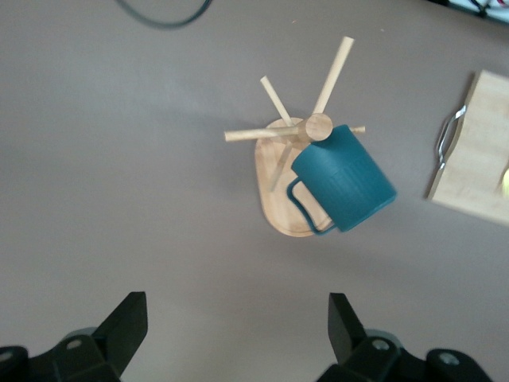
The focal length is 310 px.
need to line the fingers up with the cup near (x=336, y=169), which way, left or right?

The answer is right.

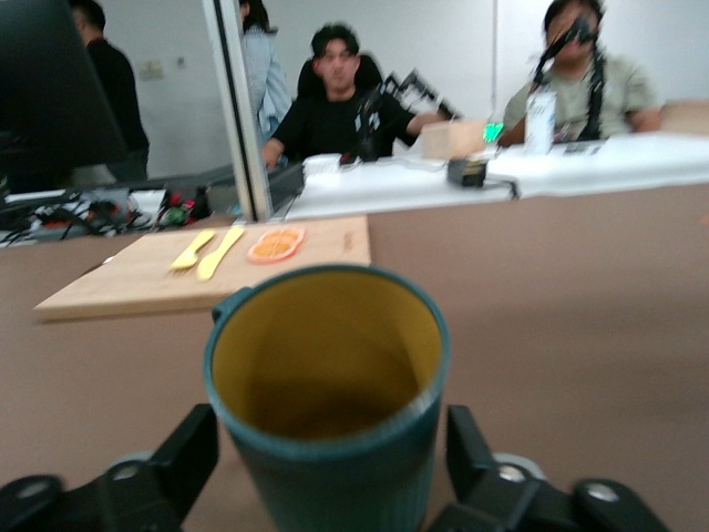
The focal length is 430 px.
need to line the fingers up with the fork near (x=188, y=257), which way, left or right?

The answer is left.

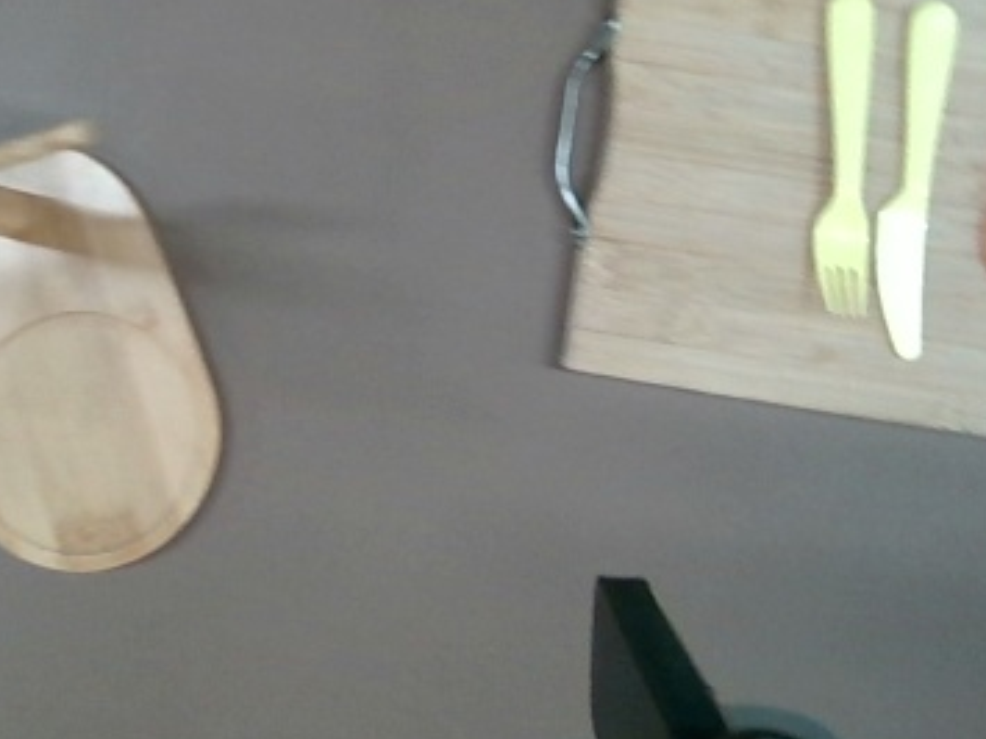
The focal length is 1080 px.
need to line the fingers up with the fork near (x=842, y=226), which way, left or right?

The answer is right.

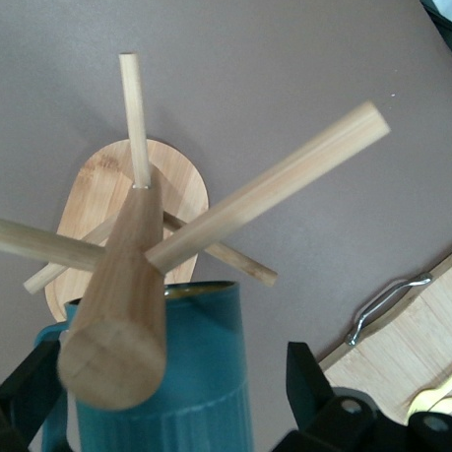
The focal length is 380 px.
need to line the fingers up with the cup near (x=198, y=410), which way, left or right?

The answer is right.

